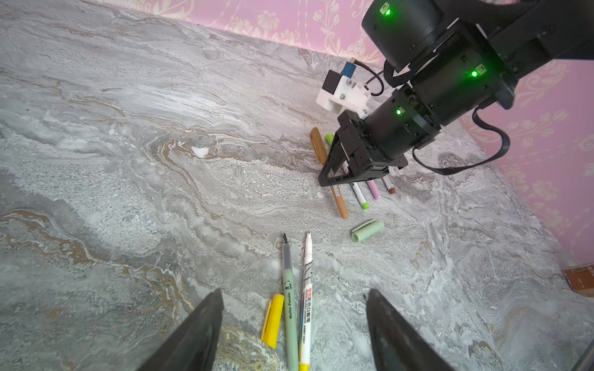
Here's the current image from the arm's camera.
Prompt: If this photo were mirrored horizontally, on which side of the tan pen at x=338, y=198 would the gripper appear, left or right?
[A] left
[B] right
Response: [B]

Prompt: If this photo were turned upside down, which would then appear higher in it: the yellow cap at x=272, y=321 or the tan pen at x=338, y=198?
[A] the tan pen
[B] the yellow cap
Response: [B]

